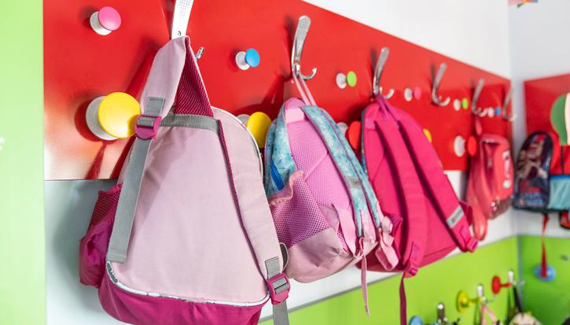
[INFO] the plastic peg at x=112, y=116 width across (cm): 7
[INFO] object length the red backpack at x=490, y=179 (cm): 32
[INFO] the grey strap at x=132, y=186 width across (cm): 3
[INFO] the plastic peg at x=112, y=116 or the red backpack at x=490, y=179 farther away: red backpack
